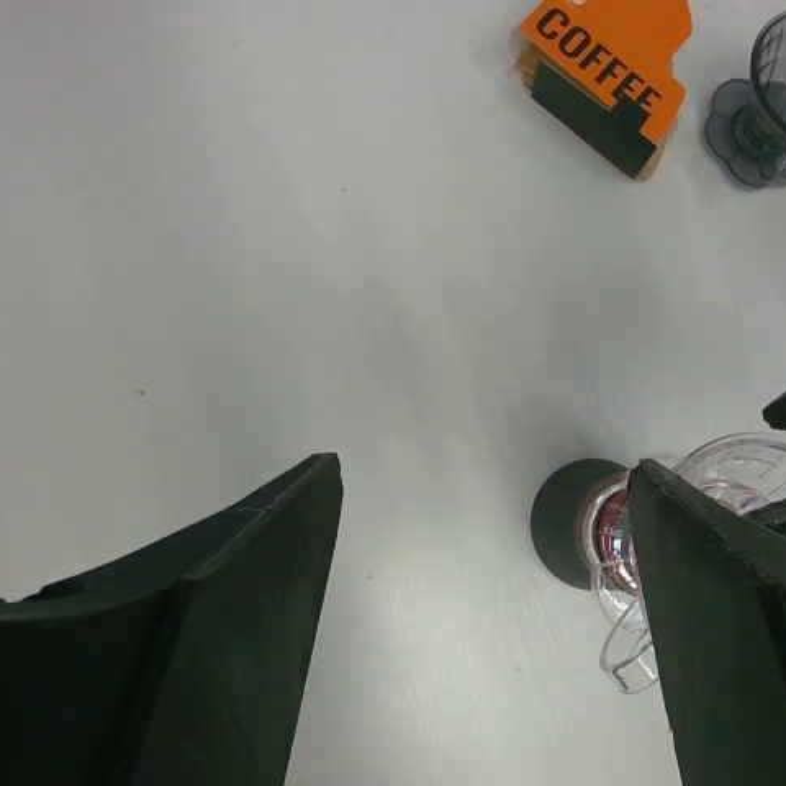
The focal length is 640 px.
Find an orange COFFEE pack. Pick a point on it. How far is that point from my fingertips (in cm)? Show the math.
Where the fingertips would meet: pixel (480, 476), depth: about 14.9 cm
Orange COFFEE pack: pixel (603, 74), depth: about 43.8 cm
Forward = object depth - fingertip depth = 43.8 - 14.9 = 28.9 cm
Right of the fingertips: about 8.6 cm
Down from the fingertips: about -23.9 cm
Distance = sqrt(forward^2 + right^2 + down^2) = sqrt(28.9^2 + 8.6^2 + (-23.9)^2) = 38.5 cm
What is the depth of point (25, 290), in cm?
41.0
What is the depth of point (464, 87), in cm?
47.9
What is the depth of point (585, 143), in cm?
49.0
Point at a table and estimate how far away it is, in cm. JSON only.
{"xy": [190, 246], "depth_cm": 43.1}
